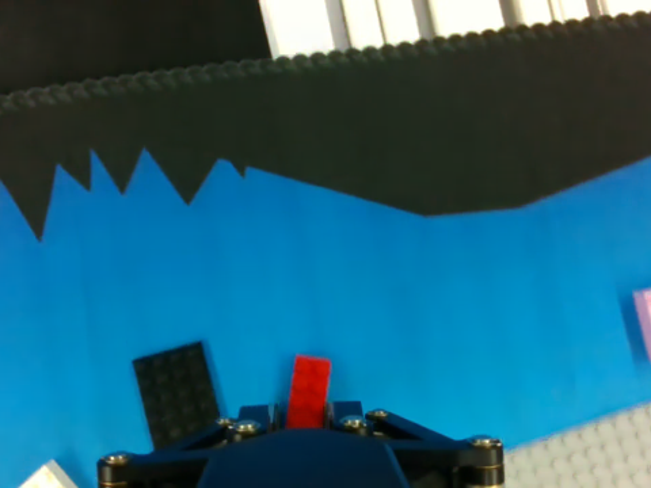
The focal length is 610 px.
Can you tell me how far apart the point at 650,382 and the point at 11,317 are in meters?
0.307

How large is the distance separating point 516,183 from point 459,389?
10.3 centimetres

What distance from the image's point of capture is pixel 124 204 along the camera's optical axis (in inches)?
11.66

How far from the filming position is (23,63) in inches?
11.78

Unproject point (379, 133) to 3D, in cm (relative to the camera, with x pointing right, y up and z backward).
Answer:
(2.6, 5.4, -30.0)

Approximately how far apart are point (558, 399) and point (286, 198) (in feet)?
0.531

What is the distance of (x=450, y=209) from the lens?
0.299 meters

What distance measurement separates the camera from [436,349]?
0.975 feet

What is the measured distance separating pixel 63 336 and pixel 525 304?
0.731 feet

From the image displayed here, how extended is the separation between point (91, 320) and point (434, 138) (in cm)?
18.8

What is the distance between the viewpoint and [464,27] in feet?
0.995

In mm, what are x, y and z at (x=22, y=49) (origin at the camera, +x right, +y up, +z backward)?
(-149, 96, -299)

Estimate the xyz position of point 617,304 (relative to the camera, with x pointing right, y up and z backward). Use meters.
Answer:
(0.140, -0.029, -0.298)

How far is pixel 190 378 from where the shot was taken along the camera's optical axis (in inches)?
11.41

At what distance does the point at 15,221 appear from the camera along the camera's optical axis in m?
0.293

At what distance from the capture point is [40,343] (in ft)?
0.951

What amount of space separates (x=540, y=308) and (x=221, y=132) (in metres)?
0.176

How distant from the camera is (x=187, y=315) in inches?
11.60
